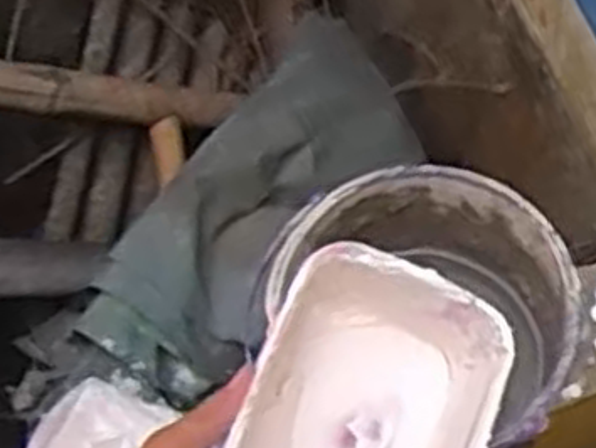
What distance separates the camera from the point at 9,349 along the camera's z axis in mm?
1291

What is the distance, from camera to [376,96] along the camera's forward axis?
4.122ft

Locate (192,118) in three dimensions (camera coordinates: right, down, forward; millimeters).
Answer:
(-131, -130, 1495)

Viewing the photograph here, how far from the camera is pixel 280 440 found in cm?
58.1

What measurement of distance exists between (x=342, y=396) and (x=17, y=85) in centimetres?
77.1

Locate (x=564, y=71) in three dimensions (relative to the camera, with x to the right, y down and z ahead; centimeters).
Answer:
(21.4, -12.2, 95.1)

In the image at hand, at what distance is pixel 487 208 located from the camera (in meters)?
0.749

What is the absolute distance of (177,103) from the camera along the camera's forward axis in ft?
4.961

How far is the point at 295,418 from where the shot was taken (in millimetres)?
585

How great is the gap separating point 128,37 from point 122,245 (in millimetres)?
432

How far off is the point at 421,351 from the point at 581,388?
0.950ft

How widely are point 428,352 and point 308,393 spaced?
6.9 centimetres

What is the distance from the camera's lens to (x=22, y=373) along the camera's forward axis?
4.137 feet

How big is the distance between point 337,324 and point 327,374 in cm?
2.7

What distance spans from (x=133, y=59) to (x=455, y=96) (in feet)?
1.575

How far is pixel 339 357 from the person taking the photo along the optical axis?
0.604 m

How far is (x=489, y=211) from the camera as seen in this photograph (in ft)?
2.461

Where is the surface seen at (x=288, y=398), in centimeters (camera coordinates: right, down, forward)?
(-0.5, 8.7, 58.7)
